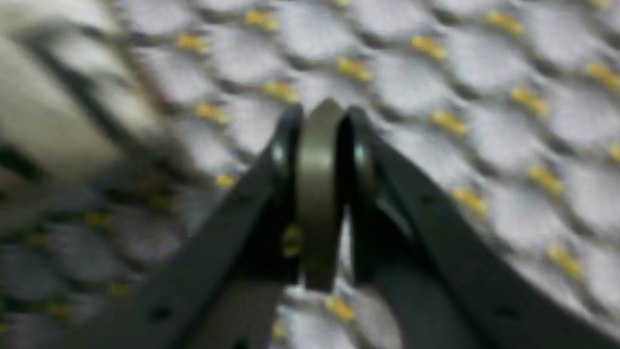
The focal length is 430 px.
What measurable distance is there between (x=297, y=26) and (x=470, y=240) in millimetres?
110

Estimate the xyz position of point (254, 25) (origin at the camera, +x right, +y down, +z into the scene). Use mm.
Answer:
(-20, -55, 157)

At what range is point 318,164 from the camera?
0.09 m

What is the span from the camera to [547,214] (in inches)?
5.75

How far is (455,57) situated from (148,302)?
0.420 ft

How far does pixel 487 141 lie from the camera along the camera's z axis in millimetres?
147

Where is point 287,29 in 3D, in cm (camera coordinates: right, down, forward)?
(-0.8, -5.3, 15.5)

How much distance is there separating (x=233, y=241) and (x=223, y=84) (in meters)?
0.10

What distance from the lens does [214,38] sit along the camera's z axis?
159mm

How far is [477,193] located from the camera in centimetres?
14.9

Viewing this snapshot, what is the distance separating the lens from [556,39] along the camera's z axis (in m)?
0.14

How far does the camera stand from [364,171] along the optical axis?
3.62 inches

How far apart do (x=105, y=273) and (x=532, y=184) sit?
16.4 cm

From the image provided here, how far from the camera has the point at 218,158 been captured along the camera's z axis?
0.532 feet

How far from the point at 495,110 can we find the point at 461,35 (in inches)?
1.15

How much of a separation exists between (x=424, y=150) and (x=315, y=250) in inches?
2.84

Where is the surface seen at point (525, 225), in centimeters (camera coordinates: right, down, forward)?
(7.7, 1.8, 14.7)

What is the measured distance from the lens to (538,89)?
14.4cm
